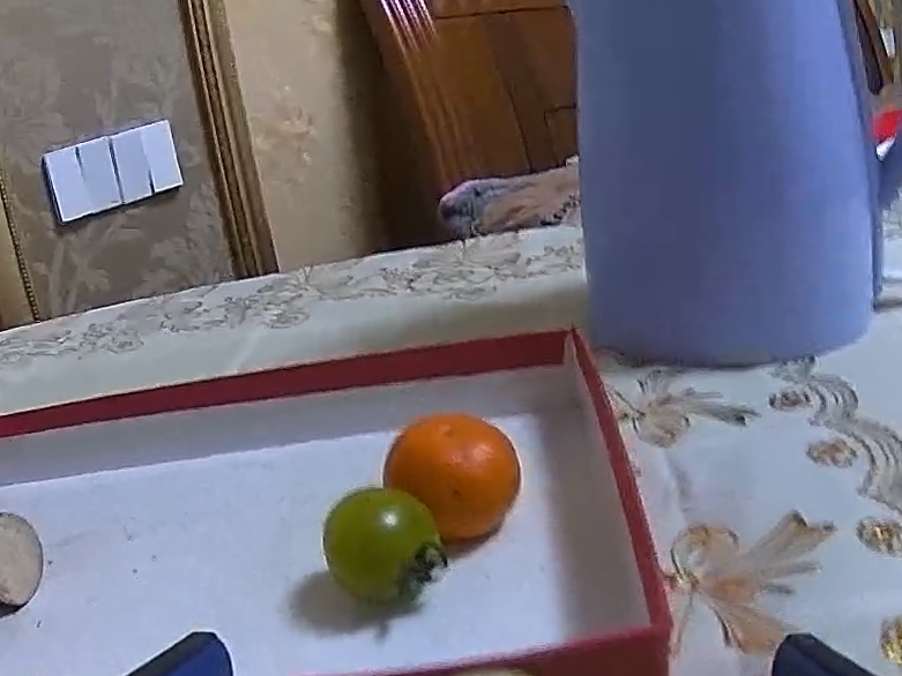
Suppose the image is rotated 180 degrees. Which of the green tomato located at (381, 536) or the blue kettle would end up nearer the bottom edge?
the blue kettle

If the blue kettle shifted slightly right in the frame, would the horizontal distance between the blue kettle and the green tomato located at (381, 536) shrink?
no

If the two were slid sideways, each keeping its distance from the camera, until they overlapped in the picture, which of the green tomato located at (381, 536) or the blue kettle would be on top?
the green tomato

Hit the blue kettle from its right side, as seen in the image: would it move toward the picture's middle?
yes

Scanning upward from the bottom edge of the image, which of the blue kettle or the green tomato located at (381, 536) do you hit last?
the blue kettle

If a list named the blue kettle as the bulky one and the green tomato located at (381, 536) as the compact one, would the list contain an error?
no

